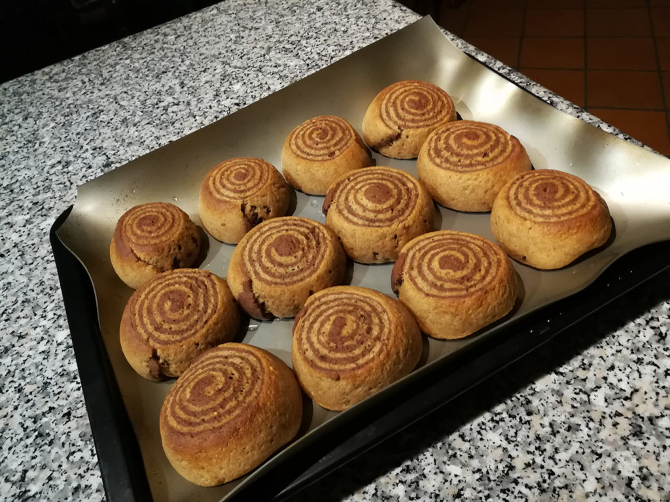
[request] In terms of distance to the camera, which is greater: the swirl bun at <228, 414> or the point at <572, 267>?
[reply] the point at <572, 267>
[request] What is the depth value of the point at <473, 314>?
[reply] approximately 39.4 cm
[request] Could you estimate how far the point at <216, 390> is from the camera?
[reply] approximately 36.8 cm
